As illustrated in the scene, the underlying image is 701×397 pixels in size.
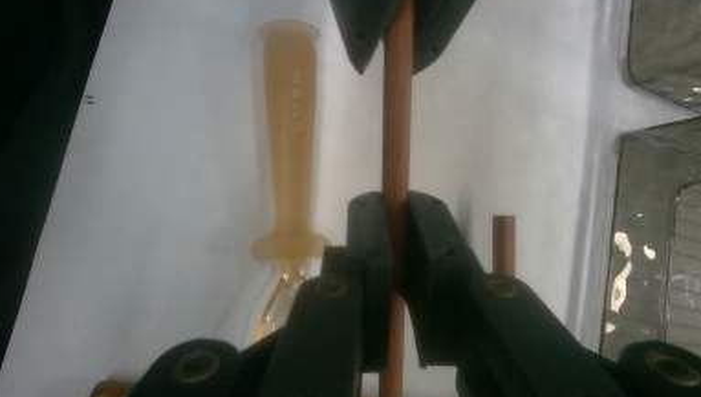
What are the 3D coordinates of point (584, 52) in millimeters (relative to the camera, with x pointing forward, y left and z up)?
(208, -125, 78)

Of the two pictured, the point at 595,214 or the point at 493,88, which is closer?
the point at 493,88

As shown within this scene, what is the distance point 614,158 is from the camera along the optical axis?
0.213m

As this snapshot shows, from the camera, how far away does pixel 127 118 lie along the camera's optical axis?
12.7 centimetres

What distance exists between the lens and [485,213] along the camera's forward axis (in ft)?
0.588

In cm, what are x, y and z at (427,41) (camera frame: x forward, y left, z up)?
(8.4, -1.6, 3.4)

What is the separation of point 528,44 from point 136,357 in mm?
210

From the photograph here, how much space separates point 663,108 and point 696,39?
0.182 feet

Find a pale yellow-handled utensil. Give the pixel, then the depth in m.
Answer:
(288, 134), 0.131 m

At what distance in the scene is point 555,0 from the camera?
0.201 meters

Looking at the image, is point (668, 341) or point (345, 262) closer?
point (345, 262)

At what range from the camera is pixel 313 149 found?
0.490ft

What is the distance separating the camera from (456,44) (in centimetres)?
17.6

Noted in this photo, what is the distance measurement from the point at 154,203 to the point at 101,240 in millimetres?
18

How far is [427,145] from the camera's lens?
0.553ft

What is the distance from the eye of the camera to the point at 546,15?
199 millimetres

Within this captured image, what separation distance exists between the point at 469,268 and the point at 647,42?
0.216 metres

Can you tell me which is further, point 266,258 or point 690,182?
point 690,182
